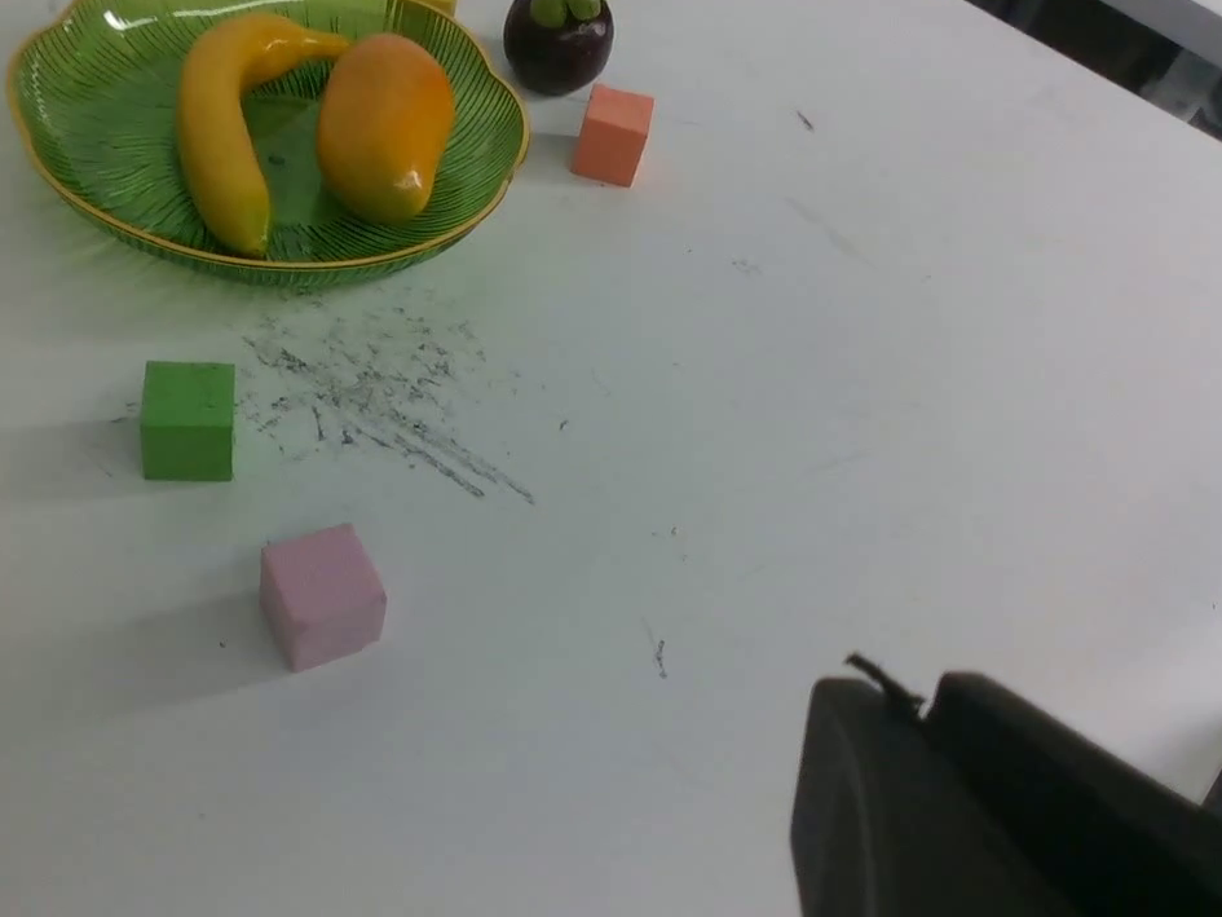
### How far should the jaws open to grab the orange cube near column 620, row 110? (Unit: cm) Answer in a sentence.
I'd say 3.4 cm.

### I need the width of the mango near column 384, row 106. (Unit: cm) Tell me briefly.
Approximately 6.3 cm.

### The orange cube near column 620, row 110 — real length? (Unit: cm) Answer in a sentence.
I'd say 4.8 cm.

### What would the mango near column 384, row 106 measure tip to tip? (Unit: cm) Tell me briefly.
around 9.5 cm

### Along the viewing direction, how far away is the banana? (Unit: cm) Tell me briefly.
Looks like 59.5 cm.

